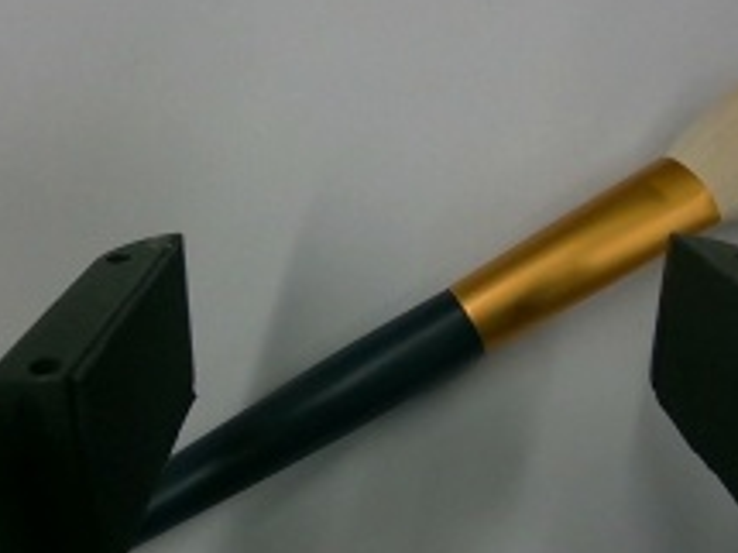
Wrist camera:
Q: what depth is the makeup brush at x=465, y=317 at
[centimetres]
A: About 12.4 centimetres from the camera.
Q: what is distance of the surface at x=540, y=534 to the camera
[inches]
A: The surface at x=540, y=534 sits about 5.0 inches away.
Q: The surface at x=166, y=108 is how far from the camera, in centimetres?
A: Roughly 14.5 centimetres from the viewpoint.
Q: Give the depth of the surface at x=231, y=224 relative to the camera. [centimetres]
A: That's 14.0 centimetres.
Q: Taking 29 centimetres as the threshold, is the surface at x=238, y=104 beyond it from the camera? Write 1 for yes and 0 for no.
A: 0
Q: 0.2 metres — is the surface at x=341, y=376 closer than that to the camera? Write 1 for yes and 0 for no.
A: 1
